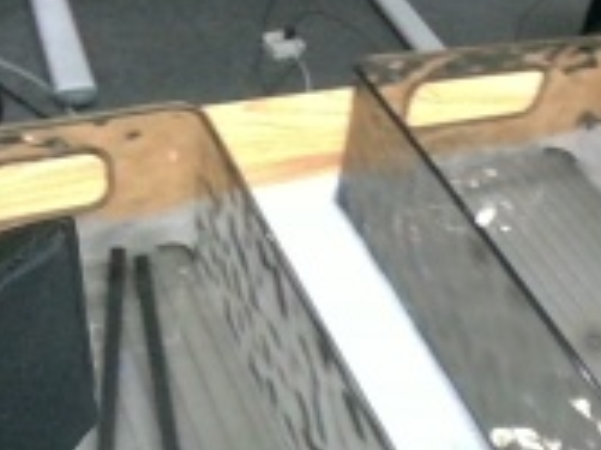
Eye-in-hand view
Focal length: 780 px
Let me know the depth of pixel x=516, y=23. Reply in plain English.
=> It's 183.1 centimetres away.
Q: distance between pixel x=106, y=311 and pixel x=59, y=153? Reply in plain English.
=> Approximately 6.8 centimetres.
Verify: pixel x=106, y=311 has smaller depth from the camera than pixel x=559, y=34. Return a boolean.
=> true
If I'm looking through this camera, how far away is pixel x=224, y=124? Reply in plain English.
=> Roughly 46.2 centimetres from the viewpoint.
